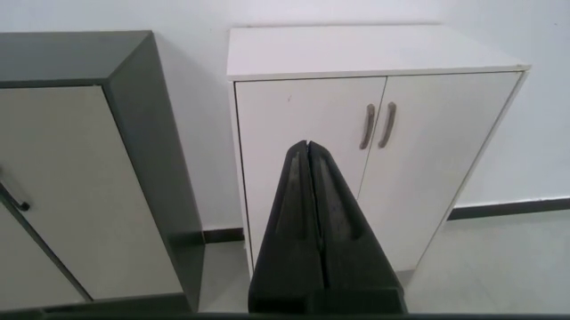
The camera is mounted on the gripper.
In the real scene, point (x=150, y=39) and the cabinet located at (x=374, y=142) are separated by 0.447 metres, point to point.
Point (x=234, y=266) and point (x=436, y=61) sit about 0.750 metres from each other.
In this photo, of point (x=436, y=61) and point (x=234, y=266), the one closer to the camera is point (x=436, y=61).
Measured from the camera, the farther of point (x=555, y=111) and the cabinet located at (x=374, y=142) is point (x=555, y=111).
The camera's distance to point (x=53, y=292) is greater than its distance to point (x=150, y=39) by 0.091 metres.
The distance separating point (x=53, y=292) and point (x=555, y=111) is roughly 1.317 metres.
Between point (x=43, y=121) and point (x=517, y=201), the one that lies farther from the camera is point (x=517, y=201).
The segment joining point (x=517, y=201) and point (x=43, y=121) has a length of 1.332 metres.
